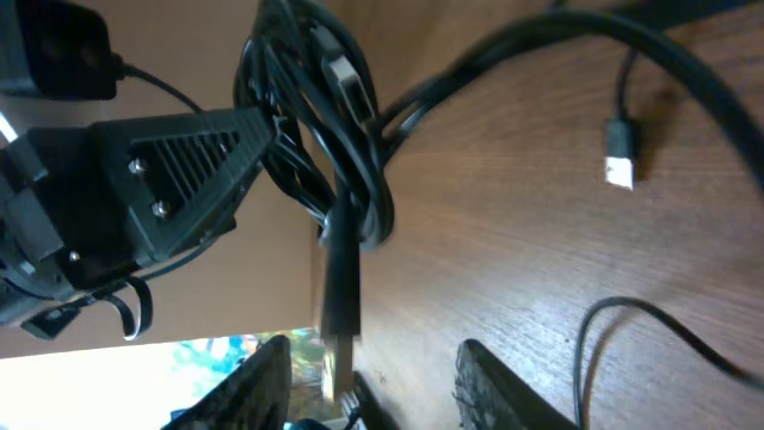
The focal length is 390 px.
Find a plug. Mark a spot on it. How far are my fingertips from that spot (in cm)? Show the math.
Where the fingertips would meet: pixel (377, 356), depth ≈ 9.5 cm
Plug: pixel (622, 131), depth ≈ 17.1 cm
Forward = object depth - fingertip depth = 17.1 - 9.5 = 7.6 cm
Right of the fingertips ≈ 10.9 cm
Down from the fingertips ≈ -7.1 cm
Distance = √(forward² + right² + down²) = √(7.6² + 10.9² + (-7.1)²) = 15.1 cm
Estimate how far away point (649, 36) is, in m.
0.158
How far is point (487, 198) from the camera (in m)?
0.270
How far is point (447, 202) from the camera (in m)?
0.321
